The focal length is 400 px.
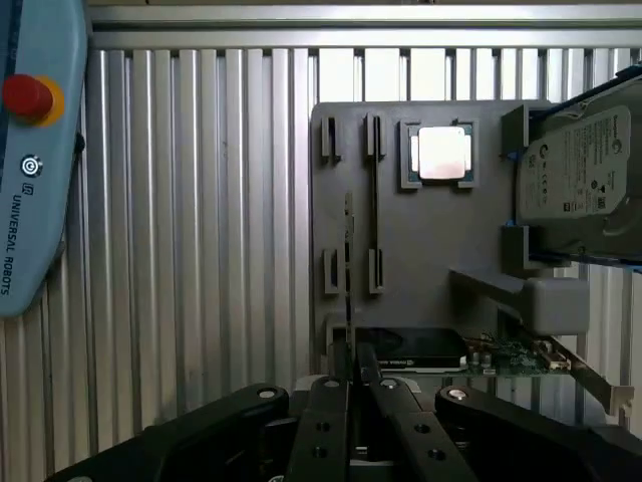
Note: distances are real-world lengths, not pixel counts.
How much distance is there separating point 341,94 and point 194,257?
191 millimetres

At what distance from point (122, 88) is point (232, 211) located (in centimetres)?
14.3

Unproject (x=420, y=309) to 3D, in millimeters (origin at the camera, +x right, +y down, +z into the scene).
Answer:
(87, 55, 341)

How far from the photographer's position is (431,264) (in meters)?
0.340

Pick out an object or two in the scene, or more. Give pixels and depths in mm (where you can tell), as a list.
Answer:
- ram (349, 252)
- red button (27, 94): 282 mm
- gray tray (430, 242): 339 mm
- CPU (442, 154): 322 mm

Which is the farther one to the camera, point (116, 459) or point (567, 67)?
point (567, 67)

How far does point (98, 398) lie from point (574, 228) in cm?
40.5

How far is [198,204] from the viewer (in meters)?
0.346

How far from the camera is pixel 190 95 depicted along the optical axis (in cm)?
34.1

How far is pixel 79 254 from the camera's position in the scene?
34.6 cm

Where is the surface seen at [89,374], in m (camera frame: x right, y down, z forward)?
(-0.207, 0.116, 0.352)

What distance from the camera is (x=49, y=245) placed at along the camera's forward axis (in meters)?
0.310

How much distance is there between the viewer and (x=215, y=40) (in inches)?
13.38

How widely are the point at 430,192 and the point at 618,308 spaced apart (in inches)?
8.05

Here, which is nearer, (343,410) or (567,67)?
(343,410)

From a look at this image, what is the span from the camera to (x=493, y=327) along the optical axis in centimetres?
34.3

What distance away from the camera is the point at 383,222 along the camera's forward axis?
1.109 feet
